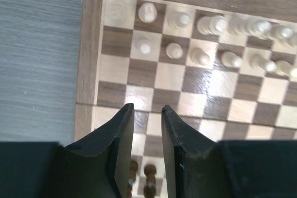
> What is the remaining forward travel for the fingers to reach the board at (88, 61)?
8.1 centimeters.
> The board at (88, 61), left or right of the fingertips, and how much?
6.4 centimeters to the left.
